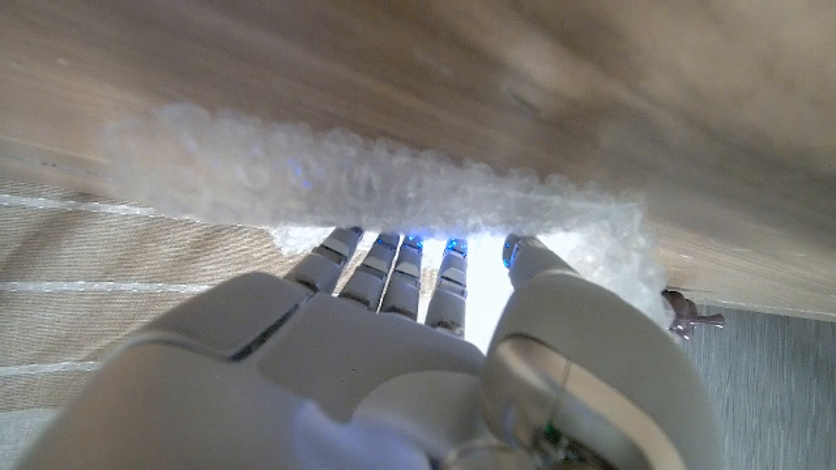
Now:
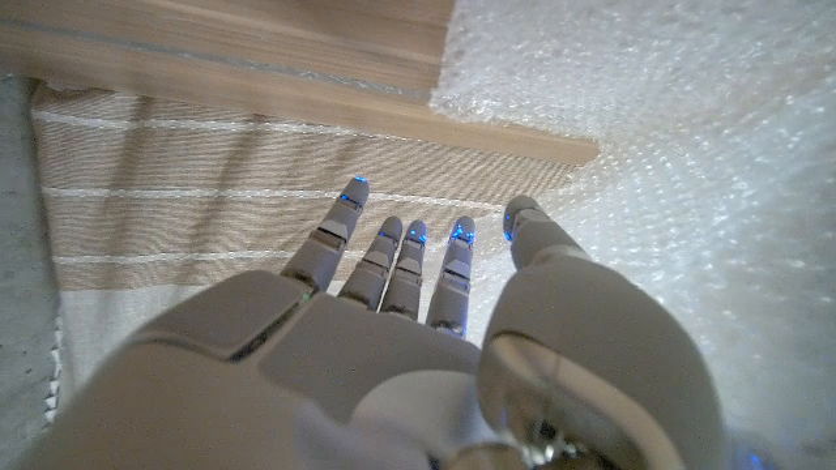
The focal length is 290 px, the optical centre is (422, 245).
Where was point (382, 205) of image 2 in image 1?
hidden
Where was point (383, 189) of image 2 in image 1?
hidden
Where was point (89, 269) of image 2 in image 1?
out of view
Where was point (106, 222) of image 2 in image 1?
out of view
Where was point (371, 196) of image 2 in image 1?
hidden
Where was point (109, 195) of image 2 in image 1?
out of view
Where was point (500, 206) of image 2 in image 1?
hidden
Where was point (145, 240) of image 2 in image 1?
out of view
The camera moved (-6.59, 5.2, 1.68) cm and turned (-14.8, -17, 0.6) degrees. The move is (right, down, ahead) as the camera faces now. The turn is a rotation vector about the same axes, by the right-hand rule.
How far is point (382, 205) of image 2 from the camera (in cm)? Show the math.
Match in image 1: hidden, so can't triangulate
Depth ≈ 56.6 cm
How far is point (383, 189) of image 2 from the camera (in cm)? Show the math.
Match in image 1: hidden, so can't triangulate
Depth ≈ 56.0 cm
